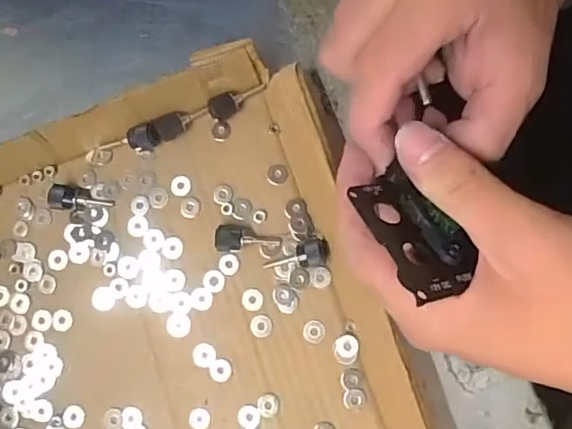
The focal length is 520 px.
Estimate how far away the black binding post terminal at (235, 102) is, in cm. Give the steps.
Edge pixels: (206, 108), (266, 87)
Real size ≈ 3.8 cm
Size in the image = sqrt((266 - 206)^2 + (108 - 87)^2) = 64 px
Distance from the camera = focal length * real size / size in the image = 520 * 3.8 / 64 = 30.9 cm
